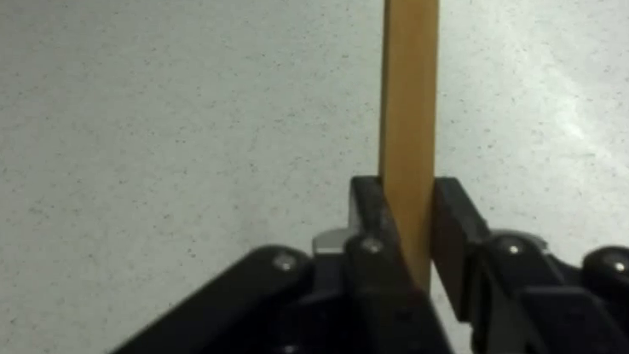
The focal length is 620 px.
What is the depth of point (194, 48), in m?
0.422
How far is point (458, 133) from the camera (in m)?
0.340
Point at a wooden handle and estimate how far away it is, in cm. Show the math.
Location: (411, 2)
Edge pixels: (383, 71), (436, 73)
Size in pixels = √((436 − 383)² + (73 − 71)²) = 53 px
Physical size ≈ 1.3 cm
Distance from the camera = focal length × physical size ÷ size in pixels = 620 × 1.3 ÷ 53 = 15.2 cm
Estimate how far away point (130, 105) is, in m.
0.408
